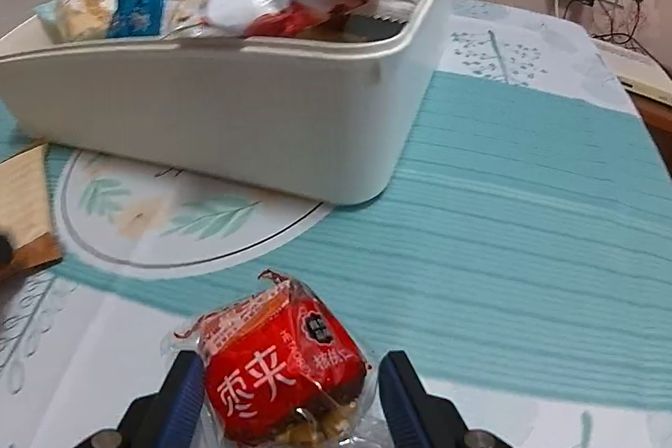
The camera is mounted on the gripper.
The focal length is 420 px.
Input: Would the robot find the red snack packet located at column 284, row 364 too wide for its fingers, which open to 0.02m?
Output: Yes
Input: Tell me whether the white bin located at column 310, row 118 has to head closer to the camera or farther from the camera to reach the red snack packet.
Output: Closer
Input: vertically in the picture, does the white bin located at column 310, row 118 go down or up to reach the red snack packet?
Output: Down
